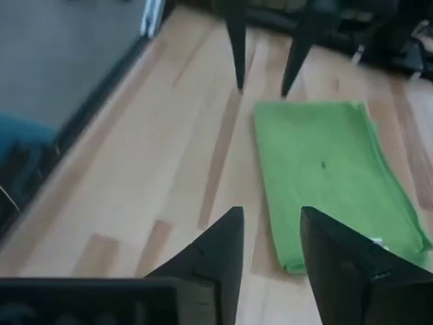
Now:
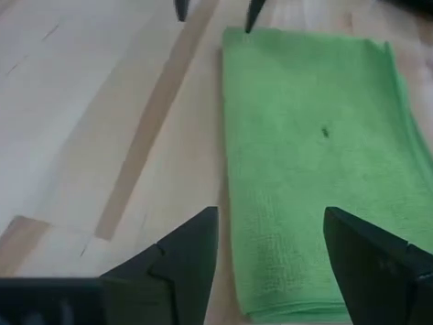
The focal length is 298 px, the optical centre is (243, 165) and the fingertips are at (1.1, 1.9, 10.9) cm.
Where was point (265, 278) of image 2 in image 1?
[295, 248]
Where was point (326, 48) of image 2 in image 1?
[320, 111]
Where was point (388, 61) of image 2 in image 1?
[362, 117]
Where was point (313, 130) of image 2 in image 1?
[315, 164]
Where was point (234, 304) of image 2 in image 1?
[277, 262]
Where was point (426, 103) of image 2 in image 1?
[396, 138]
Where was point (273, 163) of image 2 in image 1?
[291, 185]
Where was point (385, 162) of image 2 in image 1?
[363, 181]
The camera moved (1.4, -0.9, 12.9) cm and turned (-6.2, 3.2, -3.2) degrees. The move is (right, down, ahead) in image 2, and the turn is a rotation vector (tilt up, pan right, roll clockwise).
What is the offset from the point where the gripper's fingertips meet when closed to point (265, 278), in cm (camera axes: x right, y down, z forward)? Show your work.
Same point in image 1: (295, 248)
Lens distortion: small
Corrected for the turn = (295, 248) rotated by (6.2, -3.2, 3.2) degrees = (273, 216)
Disparity in y = 216 − 278 = -62 px
Pixels from centre = 216 − 165 = 51 px
Depth = (focal length × move down − pixels from centre × move ahead) ÷ disparity = (298 × (-0.9) − 51 × 12.9) ÷ (-62) = (-268.2 − 657.9) ÷ (-62) = -926.1 ÷ (-62) = 14.9 cm
Right of the camera = (x − centre x) × depth ÷ focal length = (265 − 243) × 14.9 ÷ 298 = 1.1 cm
Down from the camera = (y − centre y) × depth ÷ focal length = (278 − 165) × 14.9 ÷ 298 = 5.7 cm
From the fingertips = (right, down, depth) − fingertips = (1.1, 5.7, 14.9) − (1.1, 1.9, 10.9) = (0.0, 3.8, 4.0) cm
Between the fingers? no
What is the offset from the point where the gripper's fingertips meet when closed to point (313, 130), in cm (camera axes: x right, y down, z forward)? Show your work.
Same point in image 1: (315, 164)
Lens distortion: small
Corrected for the turn = (315, 164) rotated by (6.2, -3.2, 3.2) degrees = (299, 135)
Disparity in x = 299 − 313 = -14 px
Pixels from centre = 299 − 243 = 56 px
Depth = (focal length × move right − pixels from centre × move ahead) ÷ disparity = (298 × 1.4 − 56 × 12.9) ÷ (-14) = (417.2 − 722.4) ÷ (-14) = -305.2 ÷ (-14) = 21.8 cm
Right of the camera = (x − centre x) × depth ÷ focal length = (313 − 243) × 21.8 ÷ 298 = 5.1 cm
Down from the camera = (y − centre y) × depth ÷ focal length = (130 − 165) × 21.8 ÷ 298 = -2.6 cm
From the fingertips = (right, down, depth) − fingertips = (5.1, -2.6, 21.8) − (1.1, 1.9, 10.9) = (4.0, -4.5, 10.9) cm
Between the fingers? no
